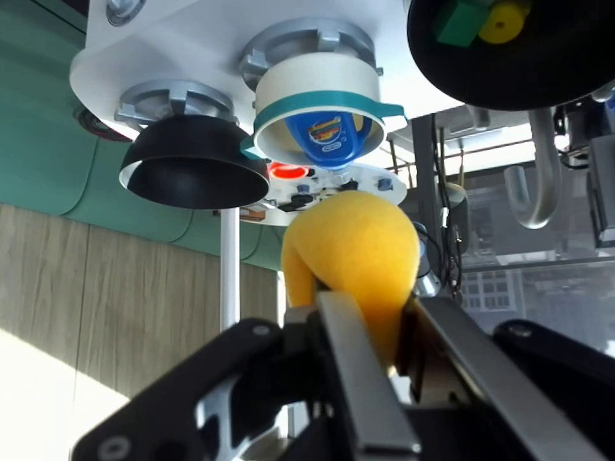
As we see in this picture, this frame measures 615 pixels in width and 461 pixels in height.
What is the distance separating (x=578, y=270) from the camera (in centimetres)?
365.0

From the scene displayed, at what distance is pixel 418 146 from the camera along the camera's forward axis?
2.040 m

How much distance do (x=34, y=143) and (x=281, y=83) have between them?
1.962 m

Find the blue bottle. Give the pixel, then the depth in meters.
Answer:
(328,137), 0.426 meters

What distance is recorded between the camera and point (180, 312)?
3.065 metres

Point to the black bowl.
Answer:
(194, 162)

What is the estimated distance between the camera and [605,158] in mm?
1540

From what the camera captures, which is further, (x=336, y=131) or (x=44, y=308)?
(x=44, y=308)

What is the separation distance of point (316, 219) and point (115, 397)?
274.7cm

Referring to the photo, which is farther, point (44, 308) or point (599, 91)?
point (44, 308)

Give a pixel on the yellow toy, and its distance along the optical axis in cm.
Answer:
(360, 237), 13.8 cm

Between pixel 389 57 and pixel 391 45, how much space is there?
0.061 ft

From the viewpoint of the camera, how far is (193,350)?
3123mm

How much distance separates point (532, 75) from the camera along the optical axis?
0.417m

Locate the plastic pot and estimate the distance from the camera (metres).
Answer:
[316, 76], 0.389 metres

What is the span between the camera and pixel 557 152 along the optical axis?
446 millimetres

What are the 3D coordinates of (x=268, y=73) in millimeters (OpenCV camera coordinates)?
(-35, -139, 414)

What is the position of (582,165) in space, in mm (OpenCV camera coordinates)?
(992, -236, 1789)

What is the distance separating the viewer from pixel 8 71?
1722mm

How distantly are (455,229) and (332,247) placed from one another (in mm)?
1939
